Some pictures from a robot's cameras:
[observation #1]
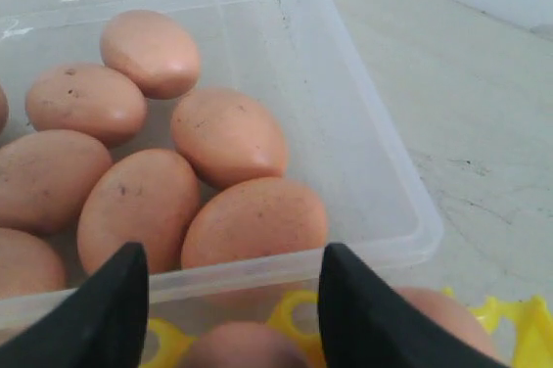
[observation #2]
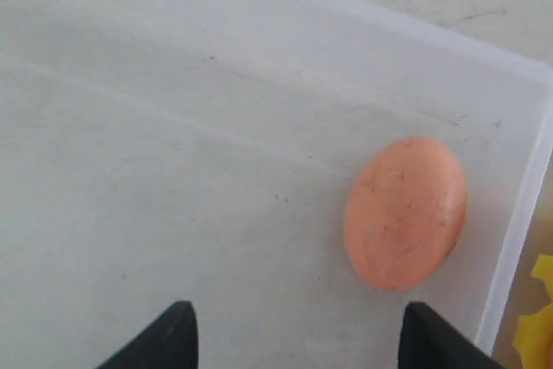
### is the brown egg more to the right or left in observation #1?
left

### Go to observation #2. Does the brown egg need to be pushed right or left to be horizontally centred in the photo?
left

